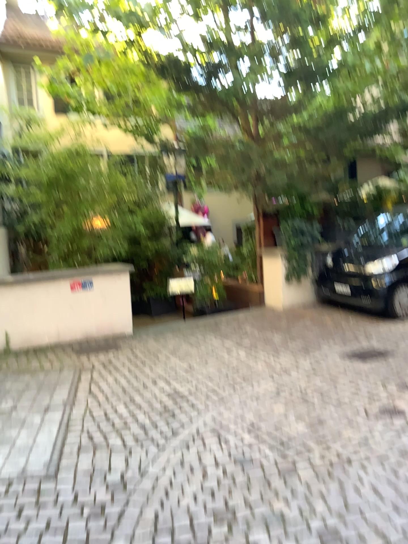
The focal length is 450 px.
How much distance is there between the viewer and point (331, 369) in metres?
4.17

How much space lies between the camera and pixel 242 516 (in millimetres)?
2189

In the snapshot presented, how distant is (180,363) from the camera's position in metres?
4.58

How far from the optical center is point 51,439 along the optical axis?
3086mm

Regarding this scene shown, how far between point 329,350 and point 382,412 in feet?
4.46

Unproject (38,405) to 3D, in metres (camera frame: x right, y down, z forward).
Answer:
(-1.33, 1.13, 3.67)

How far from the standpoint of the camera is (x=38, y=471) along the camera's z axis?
269cm

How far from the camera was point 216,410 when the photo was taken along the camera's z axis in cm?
349

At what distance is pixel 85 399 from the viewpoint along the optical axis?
374 centimetres

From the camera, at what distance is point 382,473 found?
2596mm

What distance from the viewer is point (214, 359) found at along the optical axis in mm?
4672

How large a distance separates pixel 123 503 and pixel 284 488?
0.86 meters

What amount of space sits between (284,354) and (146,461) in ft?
7.35

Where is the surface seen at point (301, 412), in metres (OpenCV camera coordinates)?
(0.74, 1.09, 3.39)

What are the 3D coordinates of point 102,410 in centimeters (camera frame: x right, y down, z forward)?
(-79, 113, 356)
